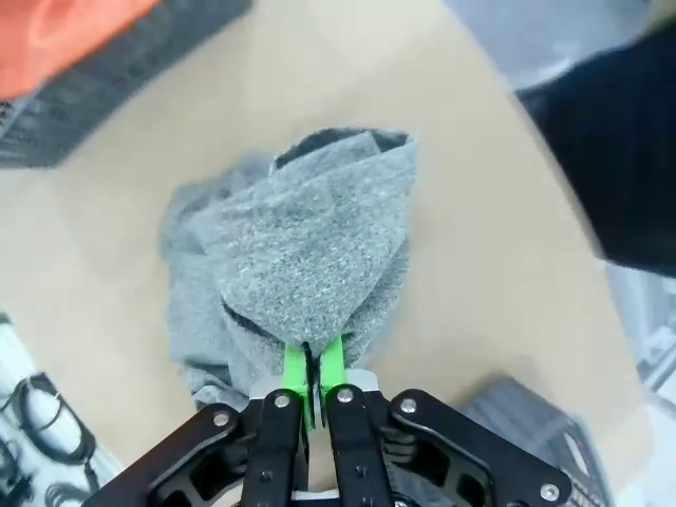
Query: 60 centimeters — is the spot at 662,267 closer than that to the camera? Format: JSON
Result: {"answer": true}
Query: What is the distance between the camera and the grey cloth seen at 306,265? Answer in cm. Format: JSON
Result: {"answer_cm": 12.5}
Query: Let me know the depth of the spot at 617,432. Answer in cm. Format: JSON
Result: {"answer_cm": 40.3}
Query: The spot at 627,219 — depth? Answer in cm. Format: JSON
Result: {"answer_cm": 34.0}
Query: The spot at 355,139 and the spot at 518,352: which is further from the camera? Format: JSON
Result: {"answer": "spot at 518,352"}
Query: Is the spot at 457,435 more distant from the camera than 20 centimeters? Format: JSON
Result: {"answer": false}
